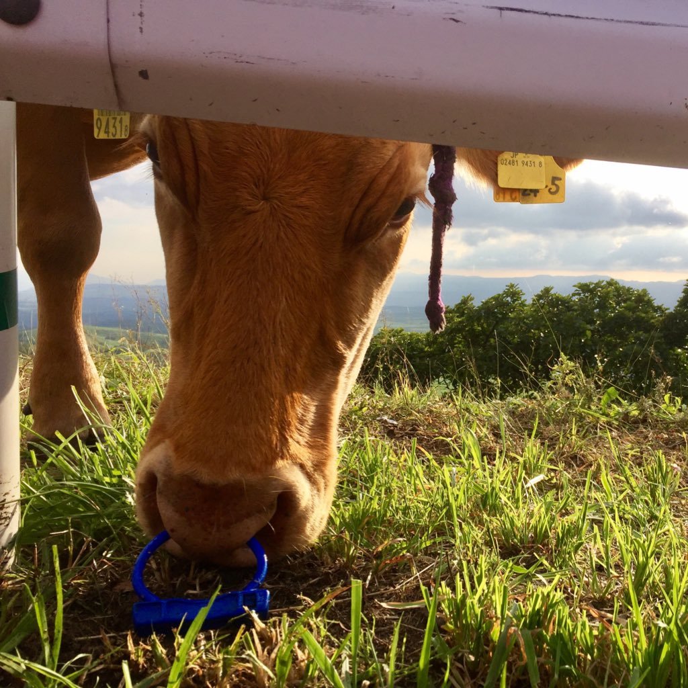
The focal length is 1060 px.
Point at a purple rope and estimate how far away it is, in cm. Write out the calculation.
Location: (439, 228)
Opposite edges: (433, 332), (445, 146)
Apparent span = √((445 - 433)² + (332 - 146)²) = 186 px
True span ≈ 21.5 cm
Distance = focal length × true span / apparent span = 1060 × 21.5 / 186 = 122.5 cm
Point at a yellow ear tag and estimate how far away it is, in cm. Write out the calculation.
Location: (521, 170)
Opposite edges: (496, 168), (544, 173)
Apparent span = √((544 - 496)² + (173 - 168)²) = 48 px
True span ≈ 6.1 cm
Distance = focal length × true span / apparent span = 1060 × 6.1 / 48 = 134.7 cm
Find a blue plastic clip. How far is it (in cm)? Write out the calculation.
Location: (189, 609)
Opposite edges: (134, 605), (269, 594)
Apparent span = √((269 - 134)² + (605 - 594)²) = 135 px
True span ≈ 10.9 cm
Distance = focal length × true span / apparent span = 1060 × 10.9 / 135 = 85.6 cm
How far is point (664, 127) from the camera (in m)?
0.647
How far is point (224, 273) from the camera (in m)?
0.926
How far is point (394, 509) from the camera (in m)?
1.061
